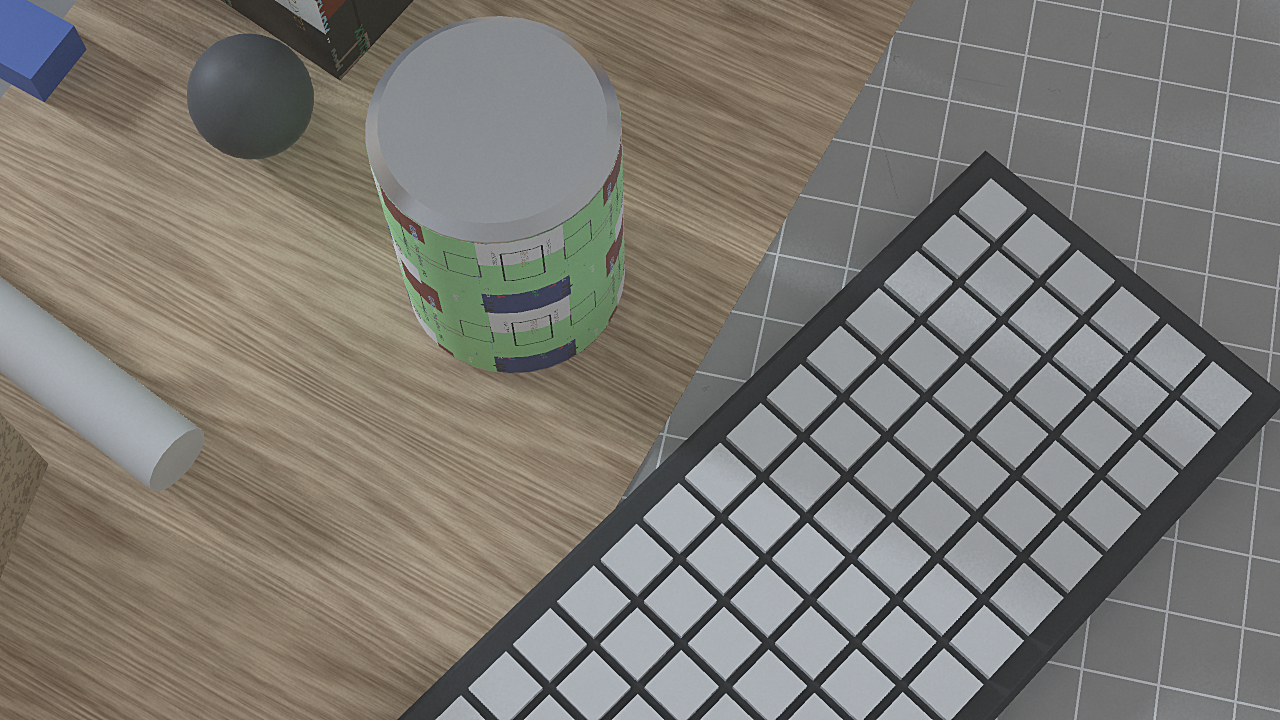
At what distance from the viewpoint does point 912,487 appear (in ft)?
1.920

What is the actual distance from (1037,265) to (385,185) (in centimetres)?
22.4

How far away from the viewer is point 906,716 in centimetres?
55.9

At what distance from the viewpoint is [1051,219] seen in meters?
0.623

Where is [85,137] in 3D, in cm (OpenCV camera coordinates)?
(-19.6, -7.9, 65.1)

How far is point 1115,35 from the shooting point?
0.667 m

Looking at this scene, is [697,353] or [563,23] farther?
[563,23]

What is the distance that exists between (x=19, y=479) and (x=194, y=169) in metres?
0.128

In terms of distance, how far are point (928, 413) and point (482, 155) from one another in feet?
0.564

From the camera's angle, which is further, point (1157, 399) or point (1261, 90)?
point (1261, 90)

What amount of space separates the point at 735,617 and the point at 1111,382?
0.477ft

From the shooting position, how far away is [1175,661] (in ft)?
1.911

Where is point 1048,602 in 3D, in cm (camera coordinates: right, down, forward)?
(12.7, 7.5, 57.1)

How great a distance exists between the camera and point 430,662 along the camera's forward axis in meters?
0.582

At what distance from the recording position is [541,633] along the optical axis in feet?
1.864

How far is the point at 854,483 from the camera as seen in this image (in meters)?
0.589

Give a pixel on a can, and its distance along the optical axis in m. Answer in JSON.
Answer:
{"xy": [502, 190], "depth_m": 0.520}

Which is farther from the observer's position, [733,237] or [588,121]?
[733,237]
